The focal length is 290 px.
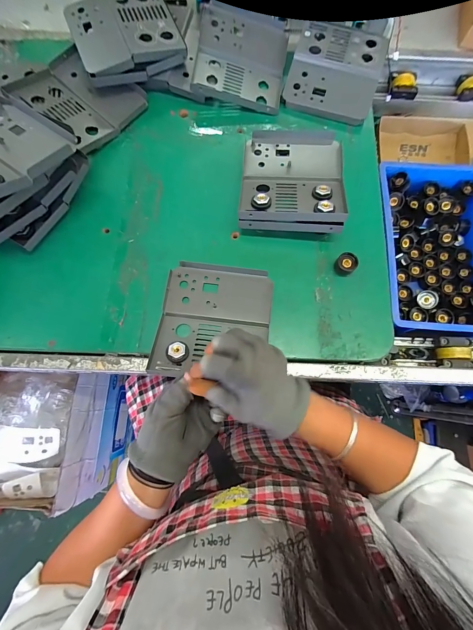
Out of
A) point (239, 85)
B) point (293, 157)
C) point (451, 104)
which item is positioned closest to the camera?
point (293, 157)

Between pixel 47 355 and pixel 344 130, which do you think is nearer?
pixel 47 355

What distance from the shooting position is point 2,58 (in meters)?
0.57

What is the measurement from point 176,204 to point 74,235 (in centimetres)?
16.9

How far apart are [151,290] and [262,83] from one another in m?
0.44

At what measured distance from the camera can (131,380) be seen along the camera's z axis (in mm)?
567

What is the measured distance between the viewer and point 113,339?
1.402 feet

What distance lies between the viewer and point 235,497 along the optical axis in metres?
0.27

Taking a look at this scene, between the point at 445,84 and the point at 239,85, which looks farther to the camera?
the point at 445,84

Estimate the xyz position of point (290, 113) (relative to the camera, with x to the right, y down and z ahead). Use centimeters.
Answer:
(9.9, -36.7, 52.9)

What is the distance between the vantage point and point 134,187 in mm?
495

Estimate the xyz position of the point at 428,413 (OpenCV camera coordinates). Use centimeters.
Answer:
(59.7, 30.6, 88.3)

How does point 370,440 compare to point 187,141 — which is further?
point 187,141

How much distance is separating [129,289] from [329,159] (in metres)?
0.38

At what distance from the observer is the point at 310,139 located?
487mm

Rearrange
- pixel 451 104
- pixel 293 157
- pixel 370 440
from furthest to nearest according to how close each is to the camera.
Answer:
1. pixel 451 104
2. pixel 293 157
3. pixel 370 440

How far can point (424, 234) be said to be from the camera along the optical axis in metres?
0.53

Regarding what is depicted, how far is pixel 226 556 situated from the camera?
0.23m

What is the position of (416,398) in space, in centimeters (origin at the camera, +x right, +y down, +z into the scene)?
(59.8, 27.9, 94.8)

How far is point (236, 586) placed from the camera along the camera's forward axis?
0.22 m

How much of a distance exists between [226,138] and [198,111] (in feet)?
0.27

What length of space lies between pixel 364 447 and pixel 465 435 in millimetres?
977

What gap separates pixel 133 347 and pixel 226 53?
54.8 centimetres
